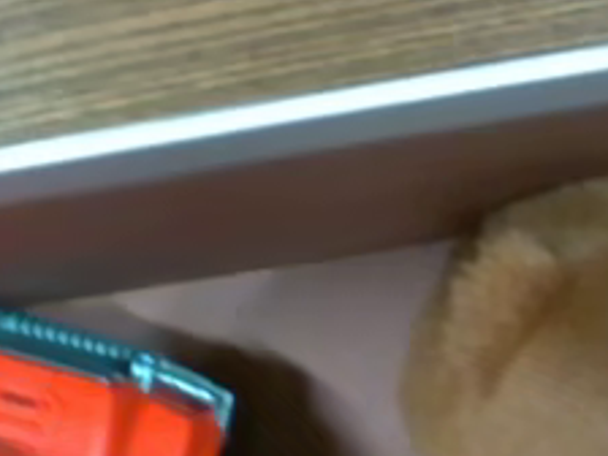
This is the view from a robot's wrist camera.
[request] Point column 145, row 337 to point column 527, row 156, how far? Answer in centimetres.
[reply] 8.5 centimetres.
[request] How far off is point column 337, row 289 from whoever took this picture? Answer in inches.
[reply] 6.4 inches.
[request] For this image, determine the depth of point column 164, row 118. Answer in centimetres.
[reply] 17.2 centimetres.
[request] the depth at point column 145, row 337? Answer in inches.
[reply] 6.3 inches.
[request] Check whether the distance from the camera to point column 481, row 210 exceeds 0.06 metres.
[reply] Yep.
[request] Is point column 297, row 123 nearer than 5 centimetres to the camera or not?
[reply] Nope.
